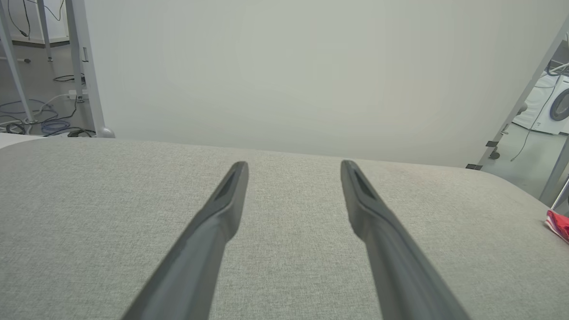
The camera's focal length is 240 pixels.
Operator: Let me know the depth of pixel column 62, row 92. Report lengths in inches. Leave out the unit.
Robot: 55.1
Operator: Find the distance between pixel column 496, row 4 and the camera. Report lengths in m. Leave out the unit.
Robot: 0.517
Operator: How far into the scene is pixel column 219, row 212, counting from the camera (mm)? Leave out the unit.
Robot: 79
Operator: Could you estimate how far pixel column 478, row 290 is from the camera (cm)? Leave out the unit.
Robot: 25.4
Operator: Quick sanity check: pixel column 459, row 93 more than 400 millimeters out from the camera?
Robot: Yes.
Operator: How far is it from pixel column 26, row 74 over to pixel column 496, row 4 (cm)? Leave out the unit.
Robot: 256.8
